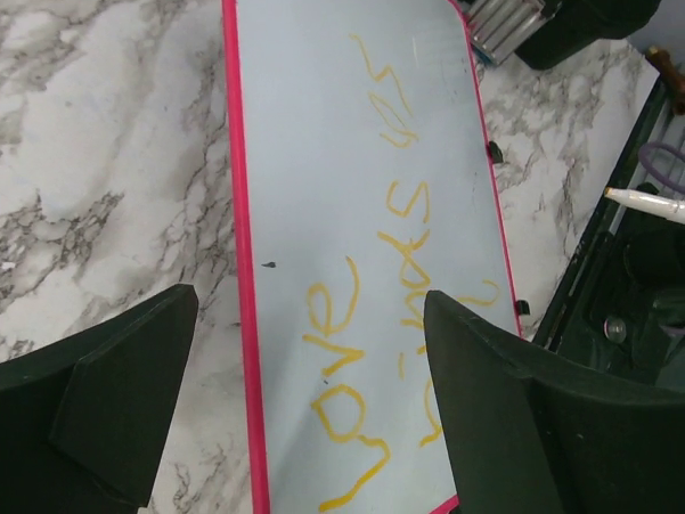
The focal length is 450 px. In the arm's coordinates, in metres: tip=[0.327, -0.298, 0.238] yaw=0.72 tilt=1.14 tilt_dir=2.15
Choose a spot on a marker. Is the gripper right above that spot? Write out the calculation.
Marker: pixel (655, 205)
Going straight down, the gripper lands at: (273, 315)
Error right in the image ≈ 0.170 m
Error up in the image ≈ 0.051 m
Image right, in the arm's axes = (cos(yaw), sin(yaw)) = (cos(0.72), sin(0.72)) = (0.752, 0.659)
Image up, in the arm's axes = (-sin(yaw), cos(yaw)) = (-0.659, 0.752)
Move = error right × image right + error up × image up = 0.170 × (0.752, 0.659) + 0.051 × (-0.659, 0.752) = (0.094, 0.150) m
Goal = tip + move = (0.327, -0.298) + (0.094, 0.150) = (0.421, -0.148) m
Length of the move = √(0.094² + 0.150²) = 0.177 m
Lined up (within 0.02 m)? 0.177 ≥ 0.02, so no
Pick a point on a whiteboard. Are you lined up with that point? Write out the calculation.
Whiteboard: pixel (367, 209)
Going straight down, the gripper lands at: (273, 315)
Error right in the image ≈ 0.062 m
Error up in the image ≈ 0.067 m
Image right, in the arm's axes = (cos(yaw), sin(yaw)) = (cos(0.72), sin(0.72)) = (0.752, 0.659)
Image up, in the arm's axes = (-sin(yaw), cos(yaw)) = (-0.659, 0.752)
Move = error right × image right + error up × image up = 0.062 × (0.752, 0.659) + 0.067 × (-0.659, 0.752) = (0.002, 0.091) m
Goal = tip + move = (0.327, -0.298) + (0.002, 0.091) = (0.329, -0.207) m
Length of the move = √(0.002² + 0.091²) = 0.091 m
Lined up (within 0.02 m)? 0.091 ≥ 0.02, so no
